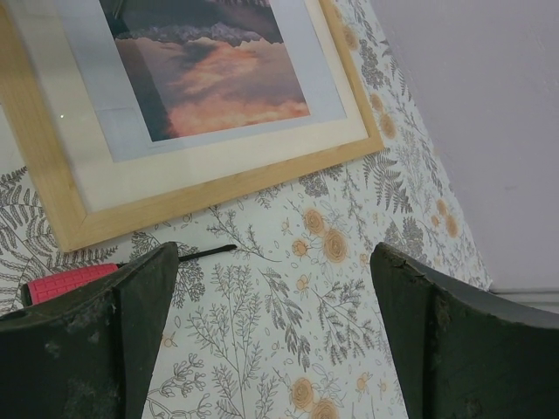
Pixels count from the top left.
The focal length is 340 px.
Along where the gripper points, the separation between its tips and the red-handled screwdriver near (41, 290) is 1.4 cm.
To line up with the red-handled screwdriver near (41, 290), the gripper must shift left.
